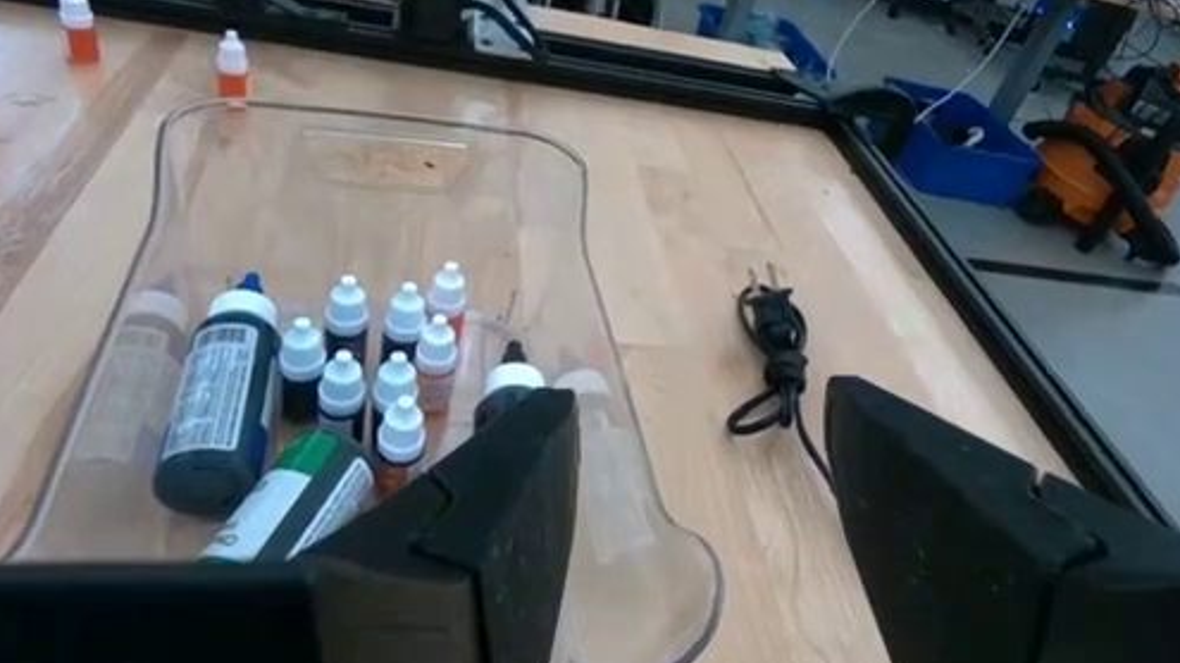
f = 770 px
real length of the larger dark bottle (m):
0.095
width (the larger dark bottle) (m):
0.036
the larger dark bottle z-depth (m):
0.279
